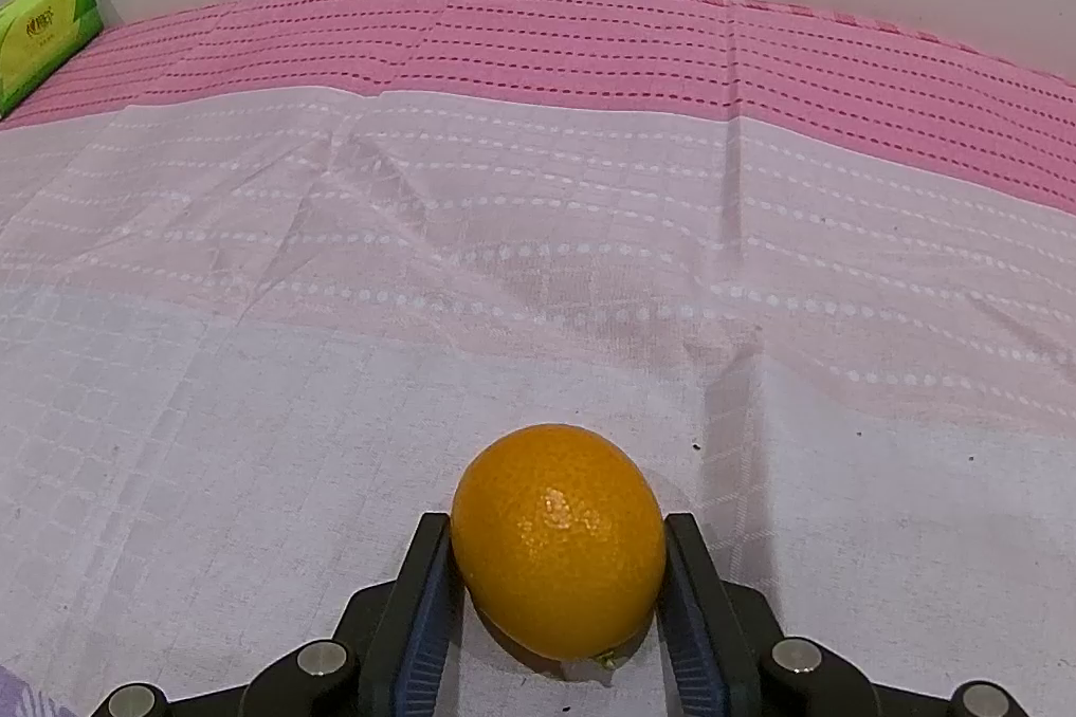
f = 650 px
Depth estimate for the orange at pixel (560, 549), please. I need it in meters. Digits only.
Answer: 0.097
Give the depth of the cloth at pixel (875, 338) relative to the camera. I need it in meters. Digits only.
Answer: 0.158
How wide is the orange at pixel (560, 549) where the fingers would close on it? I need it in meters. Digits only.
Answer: 0.036
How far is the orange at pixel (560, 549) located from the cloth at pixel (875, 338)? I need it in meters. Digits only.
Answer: 0.110
